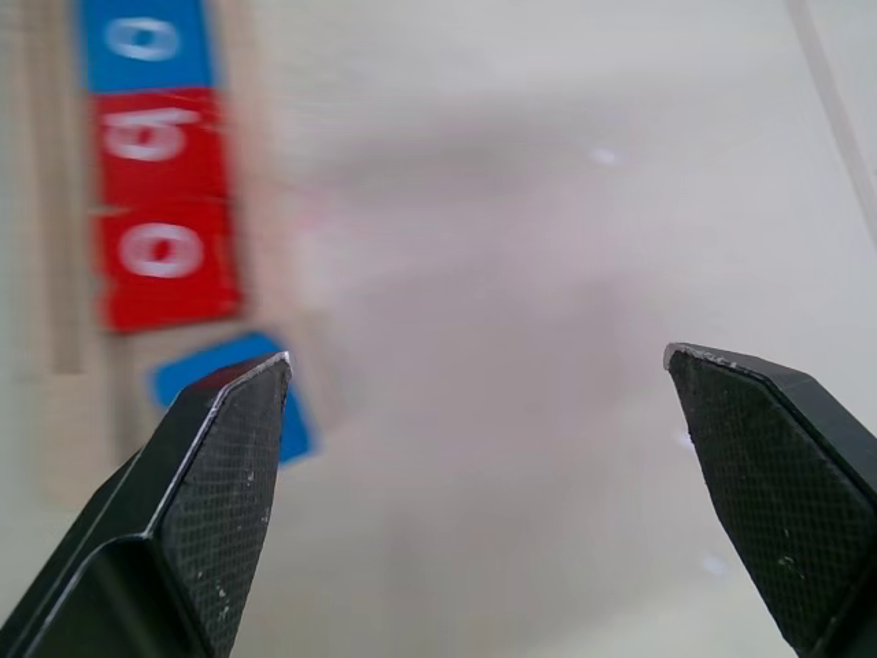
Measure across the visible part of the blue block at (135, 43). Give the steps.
True span ~ 3.1 cm
Edge pixels: (81, 47), (209, 39)
Span in the image = sqrt((209 - 81)**2 + (47 - 39)**2) = 128 px
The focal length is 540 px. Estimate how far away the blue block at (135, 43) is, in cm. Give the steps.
Depth = focal length * true span / span in the image = 540 * 3.1 / 128 = 13.1 cm
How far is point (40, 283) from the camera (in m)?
0.127
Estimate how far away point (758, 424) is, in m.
0.074
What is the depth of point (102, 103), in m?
0.134
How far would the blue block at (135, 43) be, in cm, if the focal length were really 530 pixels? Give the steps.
Depth = focal length * true span / span in the image = 530 * 3.1 / 128 = 12.8 cm
